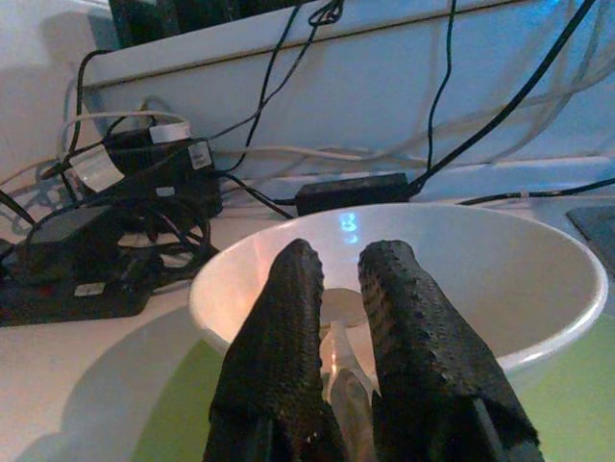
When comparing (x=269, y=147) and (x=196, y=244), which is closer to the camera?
(x=196, y=244)

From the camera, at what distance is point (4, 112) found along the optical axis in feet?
1.631

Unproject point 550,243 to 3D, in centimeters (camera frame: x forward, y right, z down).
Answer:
(16.5, 10.3, 0.5)

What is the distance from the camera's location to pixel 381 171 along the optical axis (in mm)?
471

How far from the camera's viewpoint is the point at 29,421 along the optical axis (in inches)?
8.50

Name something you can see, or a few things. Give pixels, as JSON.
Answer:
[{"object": "spoon", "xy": [343, 371]}]

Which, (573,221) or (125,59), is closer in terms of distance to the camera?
(573,221)

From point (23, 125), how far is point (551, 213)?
64.5cm

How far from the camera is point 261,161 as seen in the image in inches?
20.75

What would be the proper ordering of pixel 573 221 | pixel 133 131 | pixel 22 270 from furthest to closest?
pixel 133 131, pixel 573 221, pixel 22 270

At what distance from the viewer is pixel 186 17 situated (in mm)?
546

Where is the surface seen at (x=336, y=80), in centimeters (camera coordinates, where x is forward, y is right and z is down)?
(44.8, 3.2, -17.7)

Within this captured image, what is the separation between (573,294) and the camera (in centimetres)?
13.6

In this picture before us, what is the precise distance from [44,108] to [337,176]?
1.387ft

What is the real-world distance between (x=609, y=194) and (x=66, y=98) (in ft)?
2.303

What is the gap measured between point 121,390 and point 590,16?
18.74 inches

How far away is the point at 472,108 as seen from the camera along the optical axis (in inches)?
15.98

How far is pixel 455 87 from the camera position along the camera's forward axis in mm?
403
